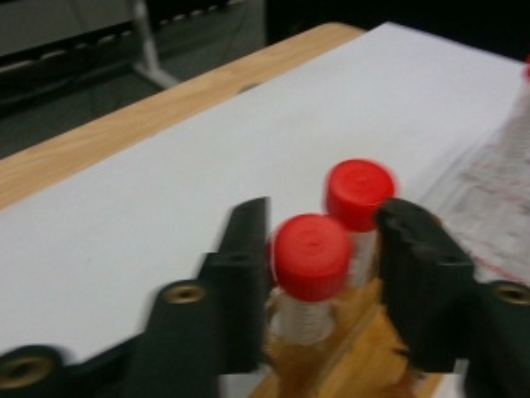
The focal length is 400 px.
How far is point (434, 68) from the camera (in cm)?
46.7
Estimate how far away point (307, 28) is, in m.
1.416
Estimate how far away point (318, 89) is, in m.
0.426
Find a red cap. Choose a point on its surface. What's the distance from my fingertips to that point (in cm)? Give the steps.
Where the fingertips would meet: at (322, 244), depth ≈ 11.4 cm
Red cap: at (311, 240), depth ≈ 9.0 cm
Ahead = object depth - fingertip depth = 9.0 - 11.4 = -2.4 cm
Right of the fingertips ≈ -0.4 cm
Down from the fingertips ≈ -0.2 cm
Distance = sqrt(ahead^2 + right^2 + down^2) = sqrt((-2.4)^2 + (-0.4)^2 + (-0.2)^2) = 2.4 cm
